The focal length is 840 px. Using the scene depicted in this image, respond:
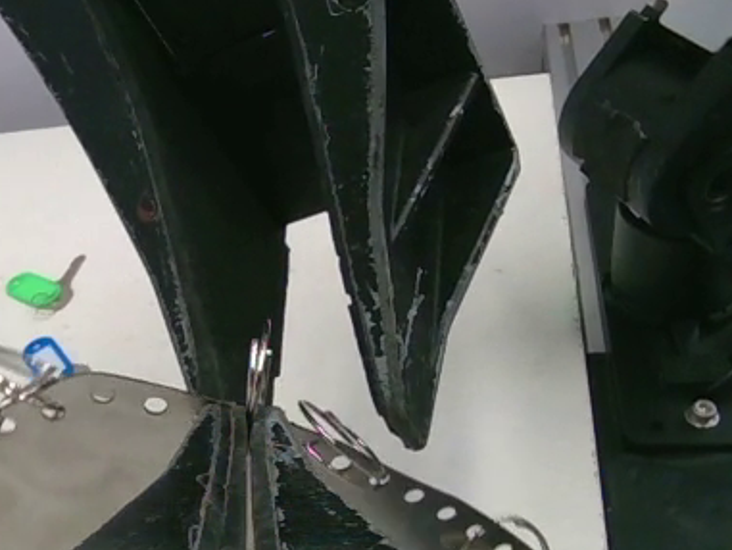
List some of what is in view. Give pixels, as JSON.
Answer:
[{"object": "blue tag", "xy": [43, 358]}]

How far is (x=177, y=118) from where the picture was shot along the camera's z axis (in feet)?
0.575

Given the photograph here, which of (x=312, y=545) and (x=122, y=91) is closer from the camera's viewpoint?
(x=312, y=545)

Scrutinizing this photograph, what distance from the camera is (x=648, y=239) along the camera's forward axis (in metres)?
0.409

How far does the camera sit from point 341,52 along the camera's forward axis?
0.149 meters

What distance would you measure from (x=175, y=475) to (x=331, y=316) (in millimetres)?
387

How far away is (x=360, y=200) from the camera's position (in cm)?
14.8

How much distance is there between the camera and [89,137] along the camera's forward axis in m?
0.168

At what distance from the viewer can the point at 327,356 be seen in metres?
0.467

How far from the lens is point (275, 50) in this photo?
184 mm

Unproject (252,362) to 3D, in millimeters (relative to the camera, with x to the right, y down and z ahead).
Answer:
(-24, 18, 169)

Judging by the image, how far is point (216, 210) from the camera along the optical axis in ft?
0.585

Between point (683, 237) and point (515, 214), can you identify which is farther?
point (515, 214)

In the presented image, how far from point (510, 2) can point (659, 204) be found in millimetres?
366

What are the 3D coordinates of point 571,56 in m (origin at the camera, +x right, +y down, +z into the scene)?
(0.152, -0.165, 0.669)

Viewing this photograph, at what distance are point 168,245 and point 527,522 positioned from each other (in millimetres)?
269

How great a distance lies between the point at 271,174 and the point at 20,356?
36.7 centimetres
